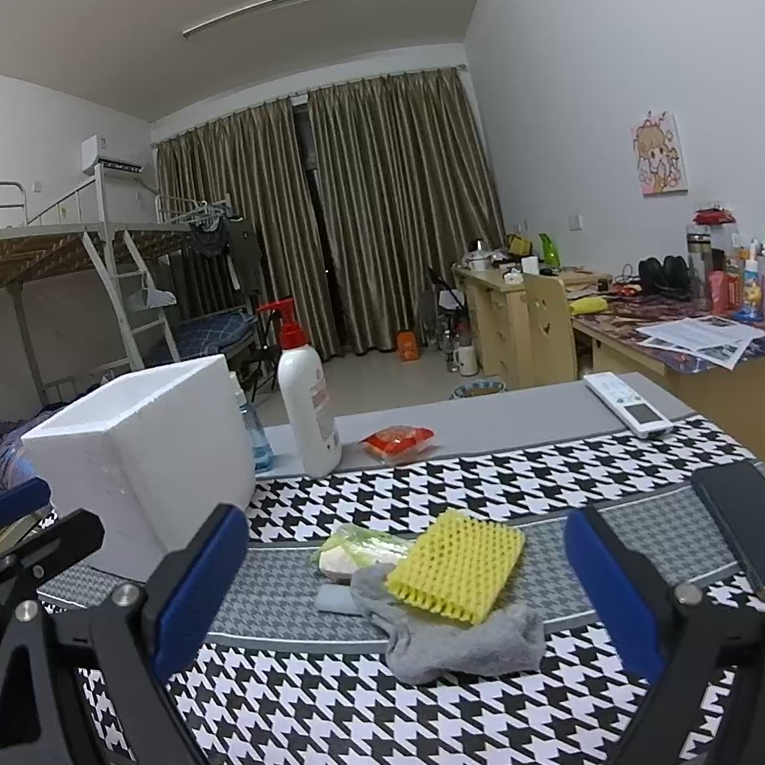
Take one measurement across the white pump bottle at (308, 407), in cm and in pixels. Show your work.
Physical span ≈ 19.2 cm
Edge pixels: (279, 300), (327, 473)
Apparent span = √((327 - 279)² + (473 - 300)²) = 180 px
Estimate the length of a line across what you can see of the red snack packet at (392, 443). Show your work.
Physical span ≈ 7.1 cm
Edge pixels: (369, 453), (427, 429)
Apparent span = √((427 - 369)² + (453 - 429)²) = 63 px
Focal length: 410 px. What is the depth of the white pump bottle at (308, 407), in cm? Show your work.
Distance from the camera = focal length · physical span / apparent span = 410 · 19.2 / 180 = 43.7 cm
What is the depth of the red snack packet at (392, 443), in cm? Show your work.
Distance from the camera = focal length · physical span / apparent span = 410 · 7.1 / 63 = 46.2 cm
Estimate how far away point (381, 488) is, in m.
0.403
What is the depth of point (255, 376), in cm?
354.5
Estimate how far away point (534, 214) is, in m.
2.568
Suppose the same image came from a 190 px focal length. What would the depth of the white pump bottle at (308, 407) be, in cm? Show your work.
Distance from the camera = focal length · physical span / apparent span = 190 · 19.2 / 180 = 20.3 cm
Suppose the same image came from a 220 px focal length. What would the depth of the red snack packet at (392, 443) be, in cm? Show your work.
Distance from the camera = focal length · physical span / apparent span = 220 · 7.1 / 63 = 24.8 cm
